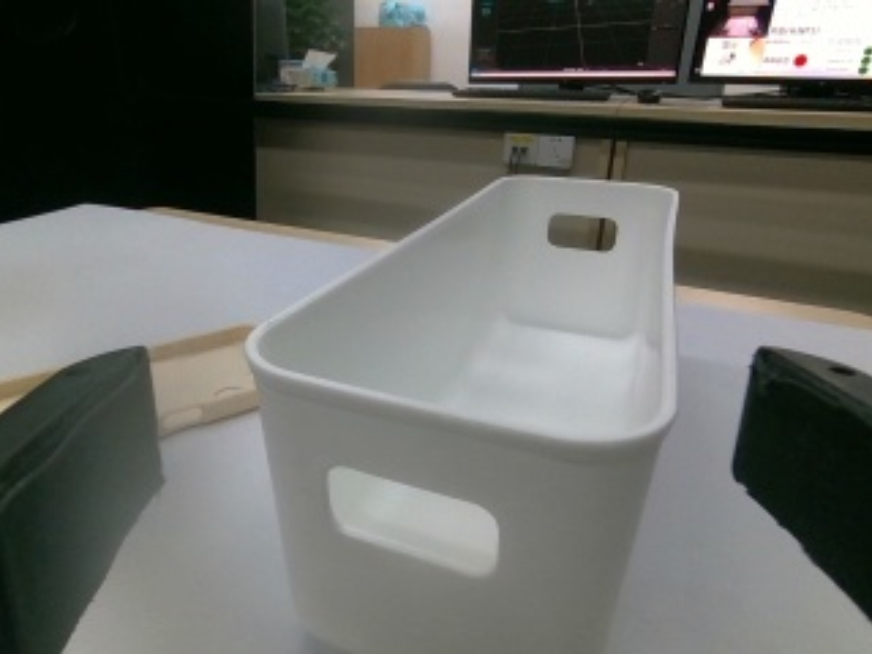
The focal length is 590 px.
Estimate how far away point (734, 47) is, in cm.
148.0
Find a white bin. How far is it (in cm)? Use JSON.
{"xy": [467, 374], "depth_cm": 31.7}
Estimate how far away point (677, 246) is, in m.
1.440
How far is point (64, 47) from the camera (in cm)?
147.7
